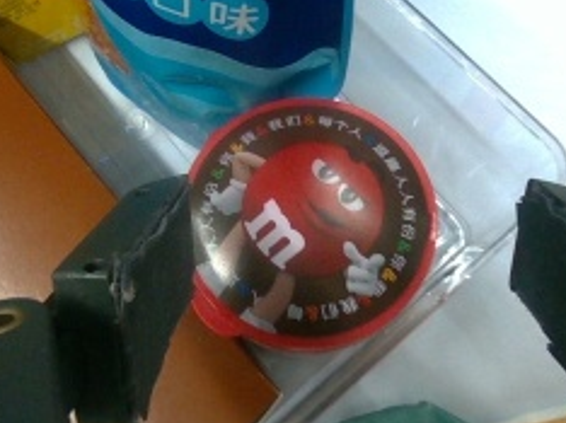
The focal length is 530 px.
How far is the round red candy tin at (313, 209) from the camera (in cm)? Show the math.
Real span: about 6.2 cm
Endpoints: (313, 100), (313, 349)
Apparent span = 349 - 100 = 249 px
Depth = focal length * real span / apparent span = 530 * 6.2 / 249 = 13.2 cm
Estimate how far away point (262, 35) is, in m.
0.126
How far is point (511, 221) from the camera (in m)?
0.214
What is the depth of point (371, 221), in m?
0.125
